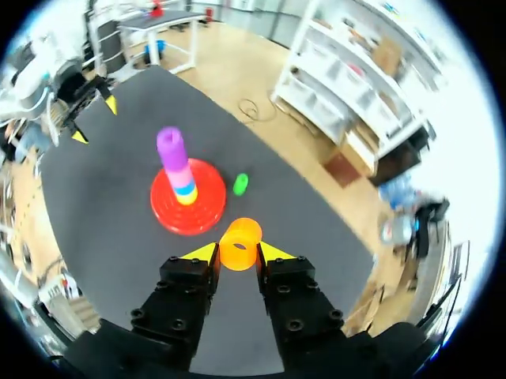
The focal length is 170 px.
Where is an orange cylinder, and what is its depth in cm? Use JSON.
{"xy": [239, 238], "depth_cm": 10.7}
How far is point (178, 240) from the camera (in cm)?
32.8
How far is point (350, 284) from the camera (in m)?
0.35
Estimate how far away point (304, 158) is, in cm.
136.5
